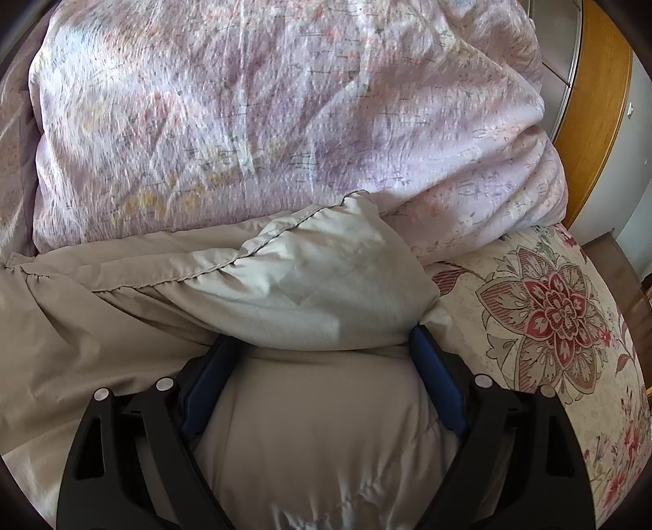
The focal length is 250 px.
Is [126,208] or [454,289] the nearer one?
[126,208]

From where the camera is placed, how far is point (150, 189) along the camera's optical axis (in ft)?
0.295

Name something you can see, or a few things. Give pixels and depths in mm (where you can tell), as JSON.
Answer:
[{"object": "wooden headboard", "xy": [595, 122]}, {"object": "floral bedsheet", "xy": [550, 318]}, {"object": "big pink-lilac quilt", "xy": [265, 122], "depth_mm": 85}]

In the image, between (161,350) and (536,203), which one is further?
(536,203)

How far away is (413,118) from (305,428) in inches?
5.15

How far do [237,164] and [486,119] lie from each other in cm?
12.3

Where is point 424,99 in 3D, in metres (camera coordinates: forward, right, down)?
(0.088, 0.045, -0.075)

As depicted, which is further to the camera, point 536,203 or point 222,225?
point 536,203

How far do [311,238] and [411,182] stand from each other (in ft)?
0.180

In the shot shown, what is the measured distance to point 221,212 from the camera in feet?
0.341

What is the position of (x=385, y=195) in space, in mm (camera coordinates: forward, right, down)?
(108, 27, -32)

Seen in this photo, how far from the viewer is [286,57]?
0.222 feet

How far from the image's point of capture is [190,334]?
0.091 meters

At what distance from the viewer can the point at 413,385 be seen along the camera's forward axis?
93 millimetres

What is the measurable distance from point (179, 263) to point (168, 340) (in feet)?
0.103

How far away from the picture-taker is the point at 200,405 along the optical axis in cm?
6.3

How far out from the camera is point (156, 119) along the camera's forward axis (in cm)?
7.0

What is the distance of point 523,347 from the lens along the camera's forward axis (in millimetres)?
110
